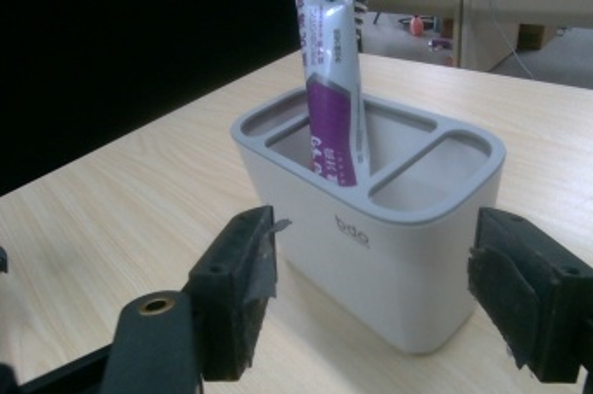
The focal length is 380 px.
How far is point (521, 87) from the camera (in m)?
0.440
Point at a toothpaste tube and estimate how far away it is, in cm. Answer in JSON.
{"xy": [339, 144], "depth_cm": 21.2}
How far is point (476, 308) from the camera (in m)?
0.232
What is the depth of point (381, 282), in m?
0.190
